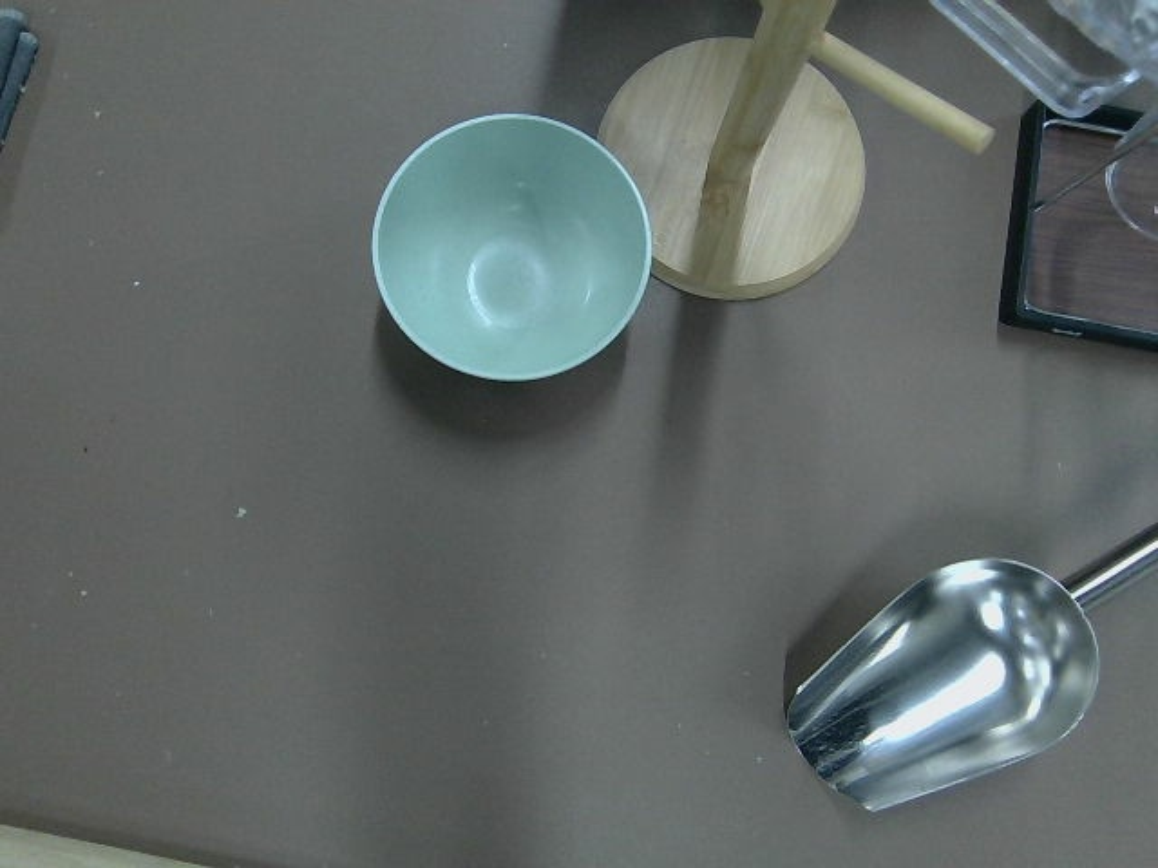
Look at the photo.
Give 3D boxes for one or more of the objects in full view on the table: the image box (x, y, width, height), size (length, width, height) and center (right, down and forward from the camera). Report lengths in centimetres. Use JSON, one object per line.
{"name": "light green bowl", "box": [373, 114, 278, 266], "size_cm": [13.2, 12.7, 5.3], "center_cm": [-3.3, -9.0, 43.3]}

